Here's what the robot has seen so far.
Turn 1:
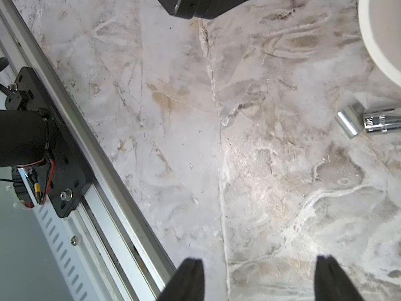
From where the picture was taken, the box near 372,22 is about 13.9 cm away.
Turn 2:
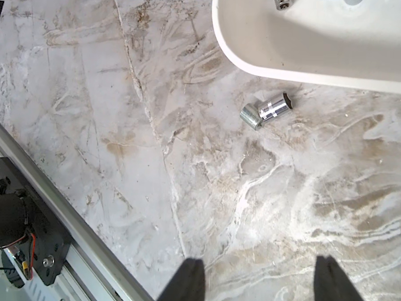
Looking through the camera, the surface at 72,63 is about 43.5 cm away.
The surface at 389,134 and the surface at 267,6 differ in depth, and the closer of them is the surface at 389,134.
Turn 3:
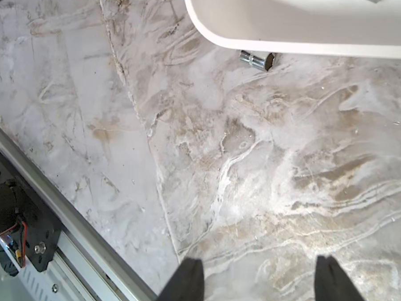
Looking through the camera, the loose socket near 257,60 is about 23.6 cm away.
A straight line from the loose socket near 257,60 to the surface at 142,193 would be 18.9 cm long.
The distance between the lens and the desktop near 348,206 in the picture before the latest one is 22.0 cm.
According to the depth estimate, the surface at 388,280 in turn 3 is 20.2 cm from the camera.
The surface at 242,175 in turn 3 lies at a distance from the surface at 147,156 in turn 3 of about 11.9 cm.
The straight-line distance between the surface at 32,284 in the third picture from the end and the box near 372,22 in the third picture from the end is 49.1 cm.
